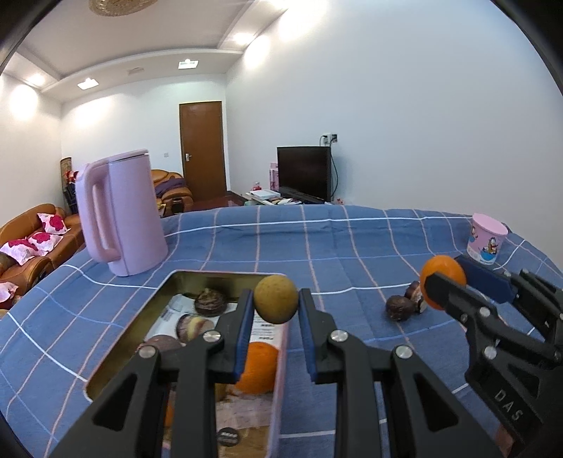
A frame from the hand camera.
Prompt: If objects were handed over in order from the top of the image to the bottom, which of the small tan round fruit located at (276,298) or the pink kettle would be handed over first?
A. the small tan round fruit
B. the pink kettle
Response: B

Prompt: Right or left: which direction should I push the pink kettle to close its gap with the photo's centre line?
A. left
B. right
Response: B

Prompt: A cursor meant for the pink kettle was placed on the small tan round fruit located at (276,298) by mistake. Which direction, as seen in this photo, corrects it: right or left?
A. right
B. left
Response: B

Prompt: If the camera faces along -z, as in OpenGL, which would have the smaller z coordinate, the small tan round fruit located at (276,298) or the pink kettle?
A. the small tan round fruit
B. the pink kettle
Response: B

Prompt: If a radar at the camera scanned the scene, which of the pink kettle or the small tan round fruit located at (276,298) would give the shorter echo delay?
A. the pink kettle
B. the small tan round fruit
Response: B

